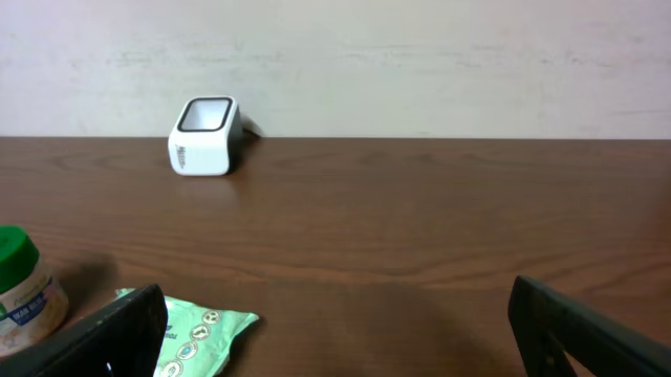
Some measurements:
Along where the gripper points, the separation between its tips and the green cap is 13 cm.
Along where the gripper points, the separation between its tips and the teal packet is 11 cm.
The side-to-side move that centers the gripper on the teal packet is 10 cm left.
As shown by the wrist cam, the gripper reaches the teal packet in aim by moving down.
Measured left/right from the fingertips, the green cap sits 23 cm left.
